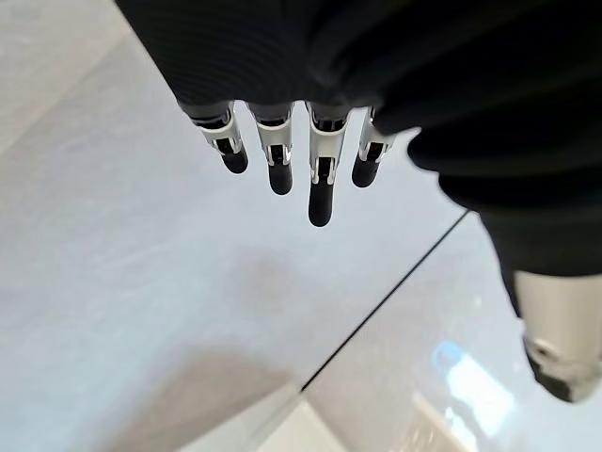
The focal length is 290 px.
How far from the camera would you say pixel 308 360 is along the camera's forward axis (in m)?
0.53

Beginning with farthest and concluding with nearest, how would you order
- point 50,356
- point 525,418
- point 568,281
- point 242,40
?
point 50,356, point 525,418, point 568,281, point 242,40

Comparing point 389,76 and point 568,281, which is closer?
point 389,76

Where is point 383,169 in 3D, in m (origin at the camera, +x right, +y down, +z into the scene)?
(0.163, -0.163, 0.631)

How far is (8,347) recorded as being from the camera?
2.024ft

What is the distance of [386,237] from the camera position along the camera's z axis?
1.904ft

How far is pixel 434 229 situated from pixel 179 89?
1.848ft

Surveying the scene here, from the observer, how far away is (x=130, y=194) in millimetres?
705

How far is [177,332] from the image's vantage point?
0.58 meters

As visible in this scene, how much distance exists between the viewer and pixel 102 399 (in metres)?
0.56

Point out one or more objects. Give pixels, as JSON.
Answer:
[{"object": "pale wall", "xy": [123, 283]}]

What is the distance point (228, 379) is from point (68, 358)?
341 mm

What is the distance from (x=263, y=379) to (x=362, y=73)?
1.792 ft

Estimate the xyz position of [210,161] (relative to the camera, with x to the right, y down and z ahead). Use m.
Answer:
(-0.233, -0.201, 0.706)

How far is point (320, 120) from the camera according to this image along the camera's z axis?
12.5 centimetres

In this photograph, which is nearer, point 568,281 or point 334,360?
point 568,281

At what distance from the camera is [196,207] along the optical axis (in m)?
0.67

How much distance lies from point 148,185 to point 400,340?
2.154ft
